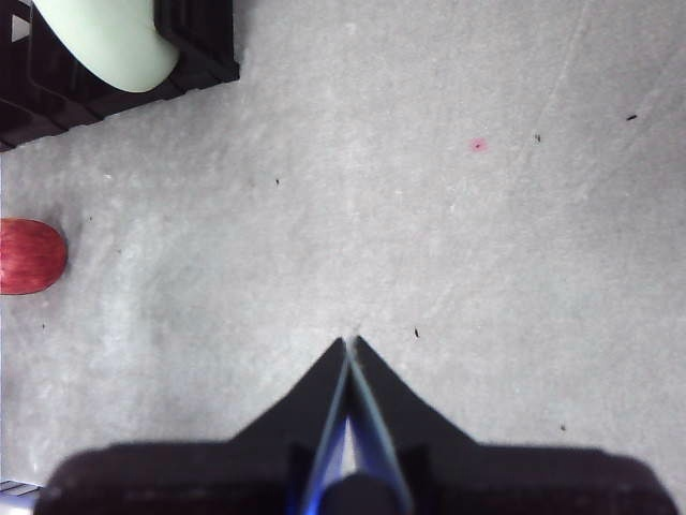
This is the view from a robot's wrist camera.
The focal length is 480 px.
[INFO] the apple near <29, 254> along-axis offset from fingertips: 295 mm
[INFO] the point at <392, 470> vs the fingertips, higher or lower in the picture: lower
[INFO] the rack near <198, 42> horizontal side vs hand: left
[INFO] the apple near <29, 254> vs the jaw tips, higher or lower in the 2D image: higher
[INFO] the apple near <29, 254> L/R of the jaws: left
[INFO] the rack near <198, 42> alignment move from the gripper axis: left 117 mm, up 91 mm
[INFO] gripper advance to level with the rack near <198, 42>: 296 mm
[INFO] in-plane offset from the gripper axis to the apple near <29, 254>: left 290 mm, down 85 mm
